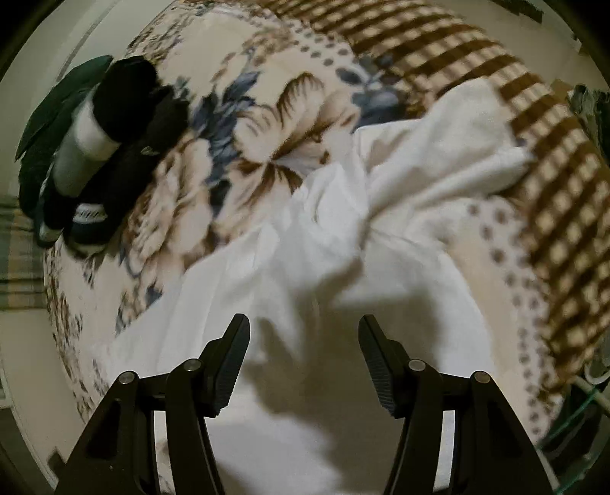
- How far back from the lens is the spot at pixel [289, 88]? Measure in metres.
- 0.187 metres
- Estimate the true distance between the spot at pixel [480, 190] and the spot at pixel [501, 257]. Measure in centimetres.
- 5.4 centimetres
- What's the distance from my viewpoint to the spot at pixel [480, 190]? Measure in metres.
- 0.133 metres
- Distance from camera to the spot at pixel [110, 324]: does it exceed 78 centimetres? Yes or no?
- no
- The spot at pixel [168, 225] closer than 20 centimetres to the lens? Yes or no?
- no
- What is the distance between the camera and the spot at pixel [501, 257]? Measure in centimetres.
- 13.2 centimetres
